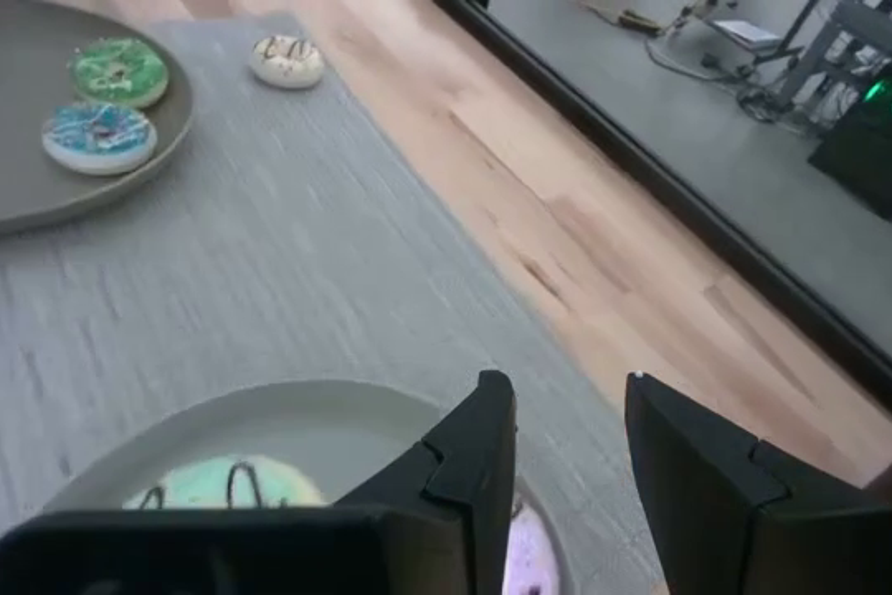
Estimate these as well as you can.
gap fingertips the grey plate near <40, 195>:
30.5 cm
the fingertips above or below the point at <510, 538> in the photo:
above
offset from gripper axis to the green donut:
24.7 cm to the left, 7.0 cm up
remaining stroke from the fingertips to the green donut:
24.2 cm
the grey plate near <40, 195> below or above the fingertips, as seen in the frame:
above
